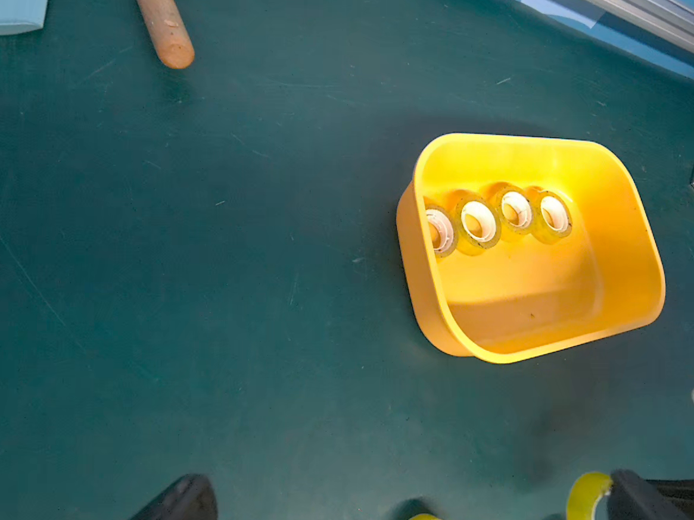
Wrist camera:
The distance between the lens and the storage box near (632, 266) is 0.340 metres.
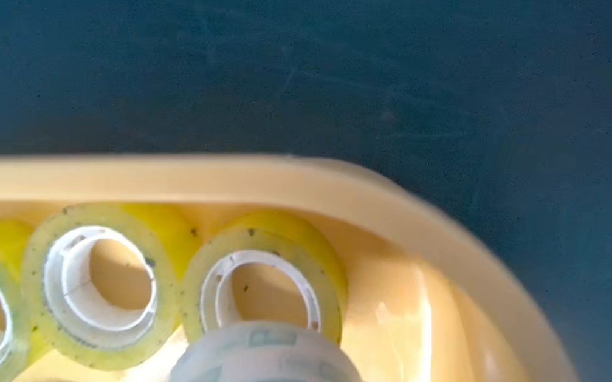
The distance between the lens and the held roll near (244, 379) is 0.077 metres.
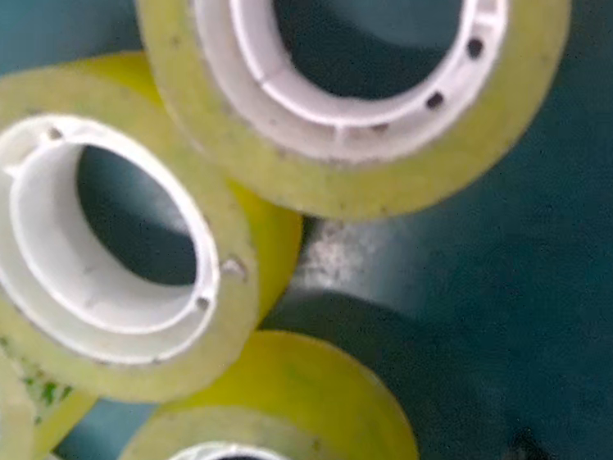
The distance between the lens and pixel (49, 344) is 0.092 metres.
